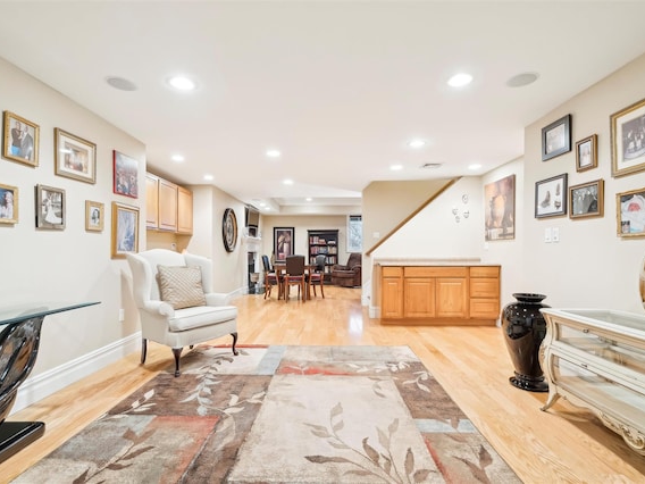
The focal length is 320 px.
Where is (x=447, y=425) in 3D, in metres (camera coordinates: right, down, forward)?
(0.74, 1.09, 1.93)

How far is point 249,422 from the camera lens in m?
1.93

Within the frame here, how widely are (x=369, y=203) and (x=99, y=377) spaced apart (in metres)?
4.63

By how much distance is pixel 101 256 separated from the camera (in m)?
2.85

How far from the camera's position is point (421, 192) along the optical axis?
231 inches

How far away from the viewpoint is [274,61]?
200cm

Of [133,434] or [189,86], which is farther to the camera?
[189,86]

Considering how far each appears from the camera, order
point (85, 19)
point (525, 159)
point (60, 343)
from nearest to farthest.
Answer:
point (85, 19) < point (60, 343) < point (525, 159)

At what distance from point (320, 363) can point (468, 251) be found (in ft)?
11.3

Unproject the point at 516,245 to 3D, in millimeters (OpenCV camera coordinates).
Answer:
(2476, 51, 4176)

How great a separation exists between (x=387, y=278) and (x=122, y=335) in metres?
3.28

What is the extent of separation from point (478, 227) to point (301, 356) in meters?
3.61

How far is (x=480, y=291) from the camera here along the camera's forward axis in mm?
4546

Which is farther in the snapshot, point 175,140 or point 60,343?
point 175,140

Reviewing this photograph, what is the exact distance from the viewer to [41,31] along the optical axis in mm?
1713

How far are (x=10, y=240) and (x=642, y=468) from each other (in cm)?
372

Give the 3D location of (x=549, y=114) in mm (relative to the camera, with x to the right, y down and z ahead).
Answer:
(1926, -1087, 2781)

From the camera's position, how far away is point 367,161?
4.32 m

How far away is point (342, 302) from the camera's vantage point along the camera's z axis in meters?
6.50

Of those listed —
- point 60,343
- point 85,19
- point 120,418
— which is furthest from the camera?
point 60,343

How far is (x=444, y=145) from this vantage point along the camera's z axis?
3686mm

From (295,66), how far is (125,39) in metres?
0.97

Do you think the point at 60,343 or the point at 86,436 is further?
the point at 60,343
